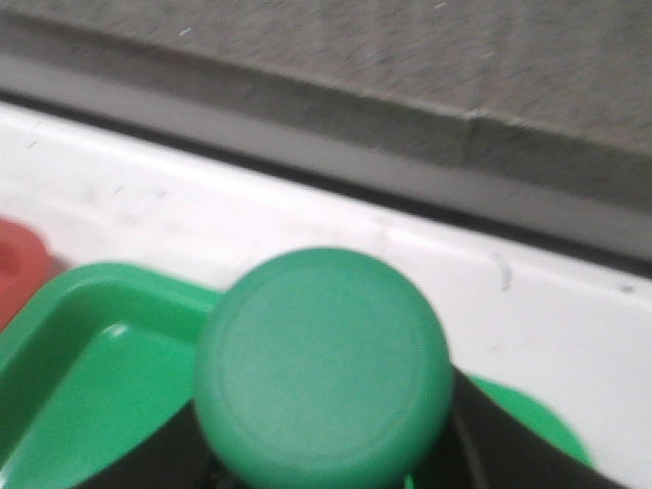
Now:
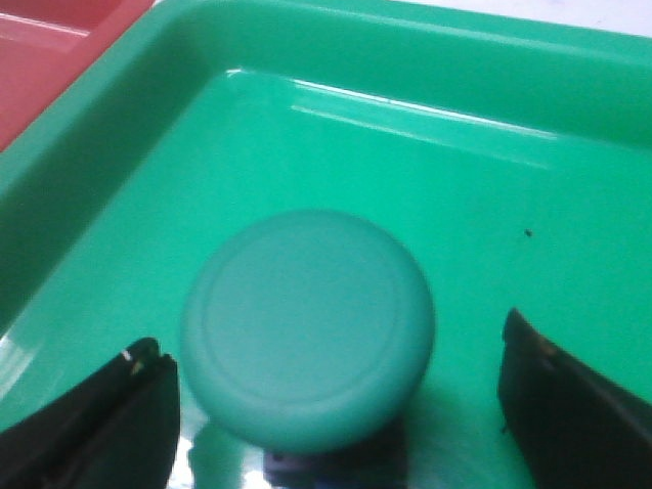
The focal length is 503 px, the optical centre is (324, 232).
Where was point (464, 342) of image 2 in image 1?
out of view
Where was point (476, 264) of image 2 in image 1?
out of view
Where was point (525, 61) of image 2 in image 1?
hidden
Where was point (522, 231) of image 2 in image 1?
out of view
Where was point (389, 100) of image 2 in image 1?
hidden
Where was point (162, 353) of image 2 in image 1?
on the gripper
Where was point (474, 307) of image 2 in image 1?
out of view
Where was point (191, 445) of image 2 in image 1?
out of view
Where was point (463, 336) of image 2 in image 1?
out of view
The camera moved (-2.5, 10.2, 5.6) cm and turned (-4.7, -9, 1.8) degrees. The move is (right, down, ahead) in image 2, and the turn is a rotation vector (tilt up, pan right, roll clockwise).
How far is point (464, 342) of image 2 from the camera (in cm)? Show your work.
Match in image 1: out of view, so can't triangulate
Depth by eye ≈ 14.6 cm
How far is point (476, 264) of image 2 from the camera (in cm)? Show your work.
Match in image 1: out of view, so can't triangulate
Depth by eye ≈ 16.0 cm
